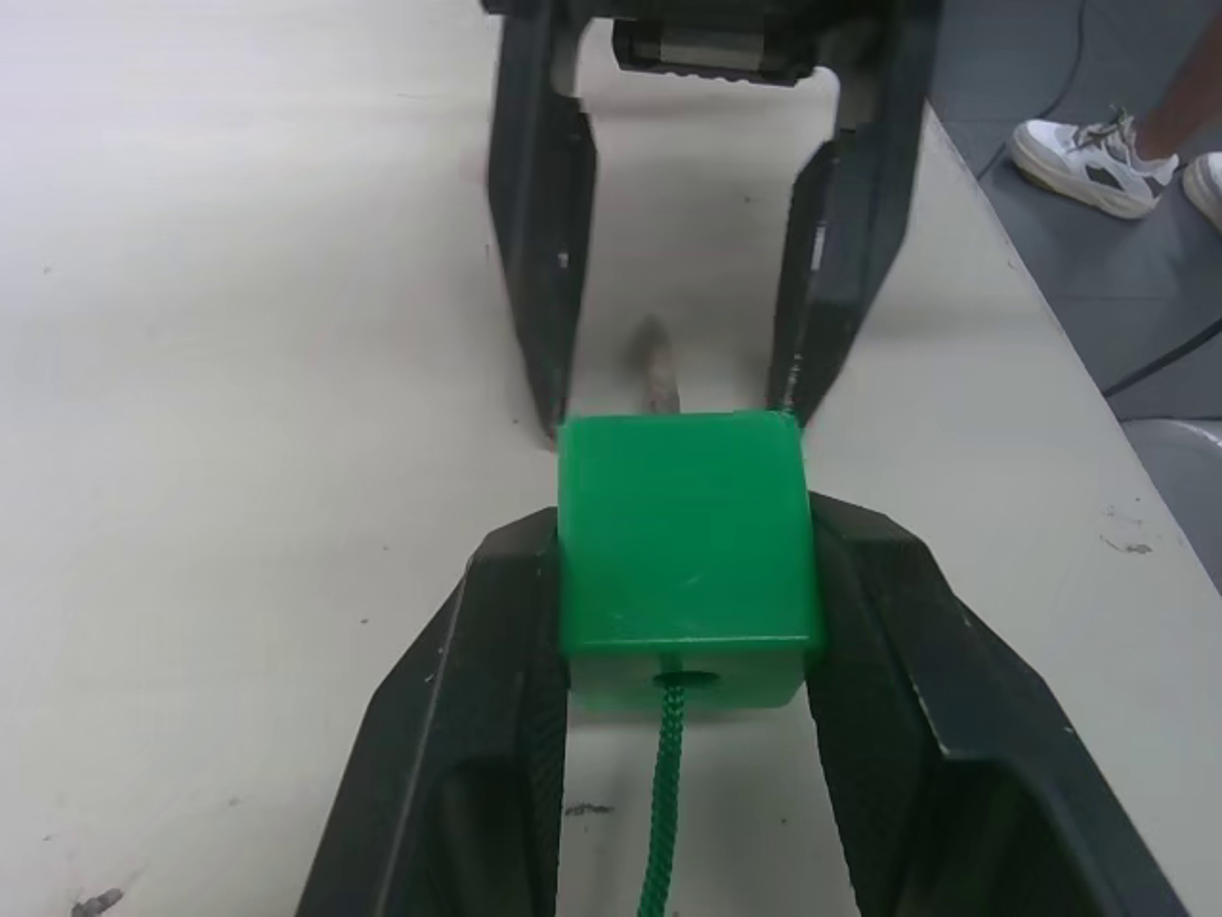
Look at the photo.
- the dark green block at (x=688, y=543)_width: 0.03 m
- the dark green block at (x=688, y=543) range from camera: 0.08 m
